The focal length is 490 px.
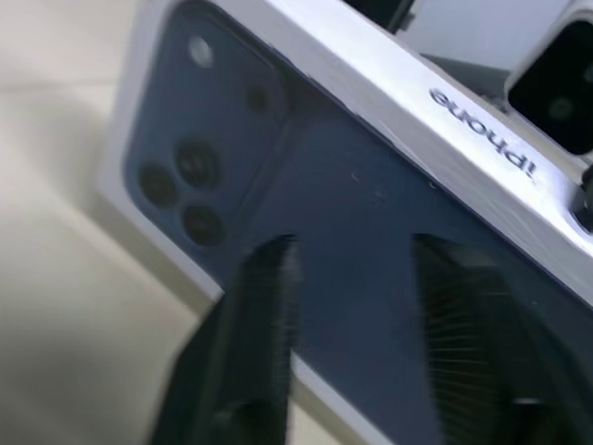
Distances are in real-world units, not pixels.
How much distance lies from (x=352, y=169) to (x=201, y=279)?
7.6 centimetres

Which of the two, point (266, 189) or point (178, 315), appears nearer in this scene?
point (266, 189)

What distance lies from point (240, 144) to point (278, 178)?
14 mm

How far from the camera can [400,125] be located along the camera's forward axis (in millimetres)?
104

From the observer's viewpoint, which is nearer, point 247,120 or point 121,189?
point 247,120

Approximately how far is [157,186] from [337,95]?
0.241 feet

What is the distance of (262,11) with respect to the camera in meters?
0.11

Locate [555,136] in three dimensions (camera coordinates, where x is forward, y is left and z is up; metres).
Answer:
(0.184, -0.101, 0.033)

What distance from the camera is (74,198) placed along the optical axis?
0.18 metres

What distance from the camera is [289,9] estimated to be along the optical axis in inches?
4.29

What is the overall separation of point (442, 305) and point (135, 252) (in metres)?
0.13

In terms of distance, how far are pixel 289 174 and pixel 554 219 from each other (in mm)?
61

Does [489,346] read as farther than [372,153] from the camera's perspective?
No

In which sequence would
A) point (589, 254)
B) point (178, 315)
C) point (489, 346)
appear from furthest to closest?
point (178, 315), point (589, 254), point (489, 346)

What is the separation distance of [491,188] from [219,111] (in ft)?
0.23

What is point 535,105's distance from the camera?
0.603 feet

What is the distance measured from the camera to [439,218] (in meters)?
0.11

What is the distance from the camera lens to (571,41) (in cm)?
17.0

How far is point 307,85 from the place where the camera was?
0.11 metres

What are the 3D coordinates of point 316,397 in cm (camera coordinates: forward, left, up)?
(15.6, -0.7, -5.6)

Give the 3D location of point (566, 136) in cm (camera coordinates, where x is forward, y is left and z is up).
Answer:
(18.2, -10.4, 3.3)

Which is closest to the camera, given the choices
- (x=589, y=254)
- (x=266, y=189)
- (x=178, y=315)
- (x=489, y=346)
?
(x=489, y=346)

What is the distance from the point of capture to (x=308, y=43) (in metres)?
0.11
